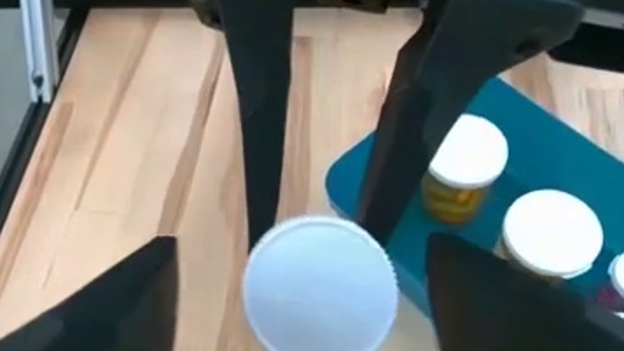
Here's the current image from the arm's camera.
(1) How far is the cap near 320,290 from me, looking through this camera?
1: 1.8 inches 2: 15.7 inches 3: 3.7 inches 4: 7.6 inches
Solution: 3
(2) Find the real distance, not the image one, between the surface at 502,269 and the surface at 177,212.
1: 25.2 inches 2: 13.4 inches 3: 7.2 inches
Solution: 2
(3) Guess how far the surface at 446,334 is from the lens.
1: 17.8 inches 2: 3.8 inches 3: 10.7 inches 4: 6.4 inches
Solution: 2
